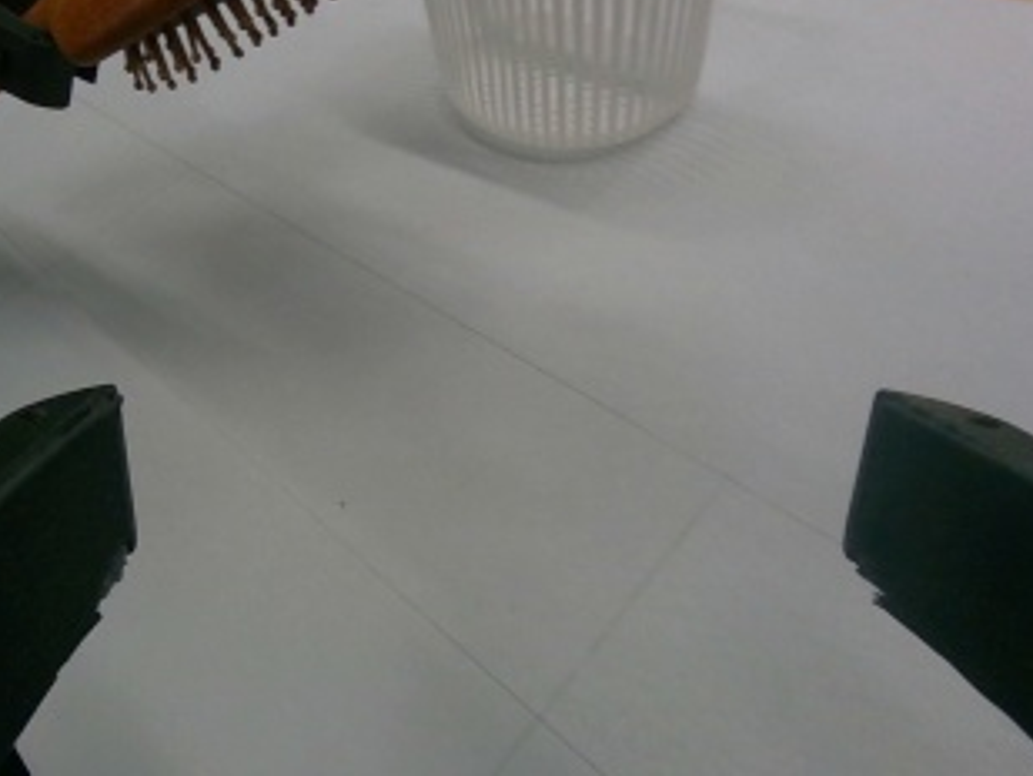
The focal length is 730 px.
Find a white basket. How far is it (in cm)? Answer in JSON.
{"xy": [569, 48], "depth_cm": 28.5}
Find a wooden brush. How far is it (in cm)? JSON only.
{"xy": [138, 15], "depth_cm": 20.4}
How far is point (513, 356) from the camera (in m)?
0.268
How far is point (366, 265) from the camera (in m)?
0.313
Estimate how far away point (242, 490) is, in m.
0.255
